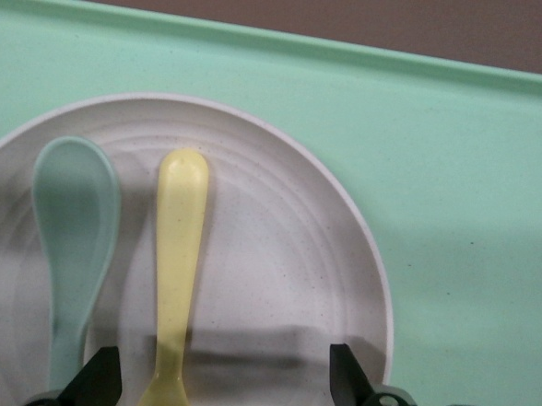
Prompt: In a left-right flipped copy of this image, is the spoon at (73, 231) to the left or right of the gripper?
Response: Right

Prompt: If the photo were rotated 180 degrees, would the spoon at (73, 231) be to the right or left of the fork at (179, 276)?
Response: Right

